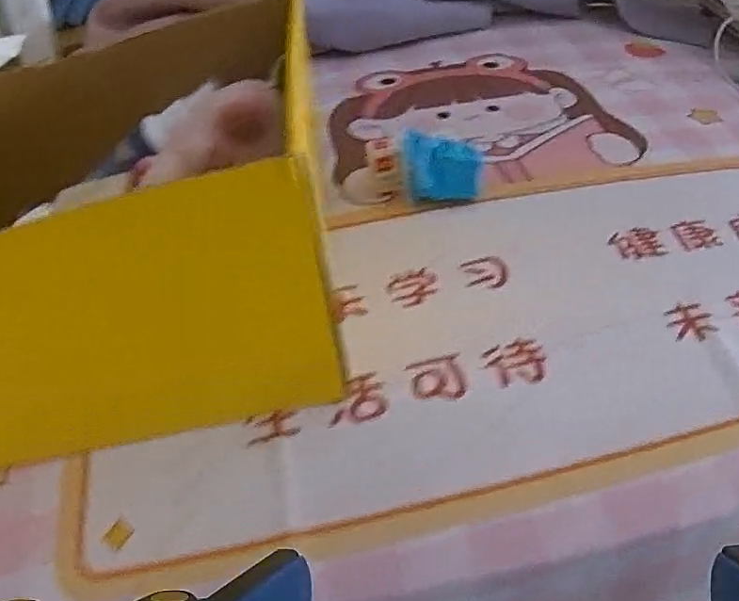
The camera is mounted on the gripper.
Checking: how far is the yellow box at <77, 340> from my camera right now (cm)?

About 25.0 centimeters.

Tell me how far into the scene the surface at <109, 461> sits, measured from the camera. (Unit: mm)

Looks like 287 millimeters.

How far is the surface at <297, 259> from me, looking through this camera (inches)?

Roughly 9.6 inches from the viewpoint.

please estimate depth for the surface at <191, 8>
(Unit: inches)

The camera is 22.7 inches from the surface at <191, 8>.

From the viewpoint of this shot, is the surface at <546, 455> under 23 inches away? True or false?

true

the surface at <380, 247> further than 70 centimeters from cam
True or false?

false

